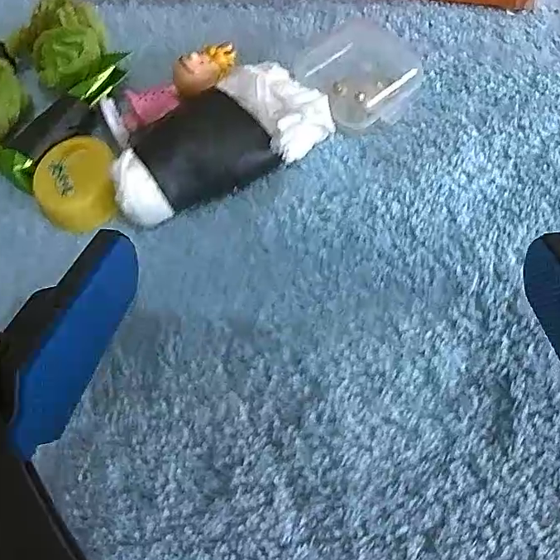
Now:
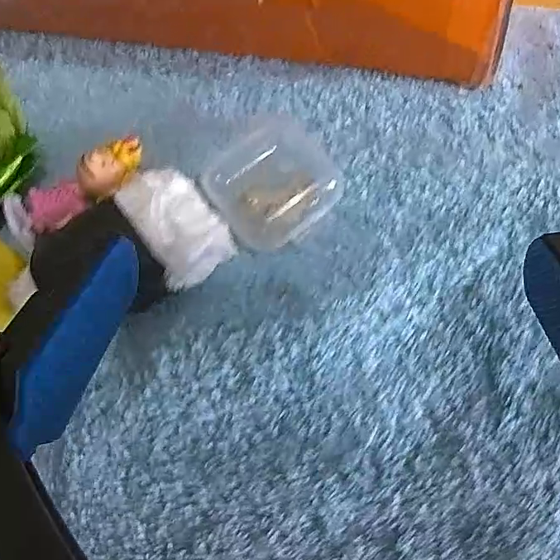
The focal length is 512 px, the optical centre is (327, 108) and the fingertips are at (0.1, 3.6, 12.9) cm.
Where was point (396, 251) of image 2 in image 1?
[473, 125]
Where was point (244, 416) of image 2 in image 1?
[350, 274]
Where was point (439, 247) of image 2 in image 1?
[509, 124]
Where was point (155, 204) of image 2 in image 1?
[261, 83]
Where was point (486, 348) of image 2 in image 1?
out of view
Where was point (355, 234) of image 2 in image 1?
[435, 116]
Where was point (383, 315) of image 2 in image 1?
[469, 176]
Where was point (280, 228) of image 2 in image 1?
[369, 109]
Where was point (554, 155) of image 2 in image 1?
out of view
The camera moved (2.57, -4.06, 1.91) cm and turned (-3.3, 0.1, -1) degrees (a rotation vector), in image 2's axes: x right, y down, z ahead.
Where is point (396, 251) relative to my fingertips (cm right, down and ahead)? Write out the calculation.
Same point in image 1: (473, 125)
Lens distortion: small
With the camera's turn undone = (473, 125) rotated by (3.3, -0.1, 1) degrees = (472, 98)
Shift in y = 98 - 251 = -153 px
Pixels from centre = 98 - 108 = -10 px
Depth = (focal length × move down - pixels from centre × move ahead) / shift = (512 × (-4.06) - (-10) × 1.91) / (-153) = (-2078.72 - (-19.1)) / (-153) = -2059.62 / (-153) = 13.5 cm
Right of the camera ≈ 1.9 cm
Down from the camera ≈ 3.9 cm
From the fingertips = (right, down, depth) - fingertips = (1.9, 3.9, 13.5) - (0.1, 3.6, 12.9) = (1.8, 0.3, 0.6) cm
Between the fingers? yes
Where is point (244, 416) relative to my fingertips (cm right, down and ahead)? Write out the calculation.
Same point in image 1: (350, 274)
Lens distortion: too large to triangulate
Depth ≈ 11.2 cm
Right of the camera ≈ -2.1 cm
Down from the camera ≈ 7.8 cm
From the fingertips = (right, down, depth) - fingertips = (-2.1, 7.8, 11.2) - (0.1, 3.6, 12.9) = (-2.2, 4.2, -1.7) cm
Between the fingers? no
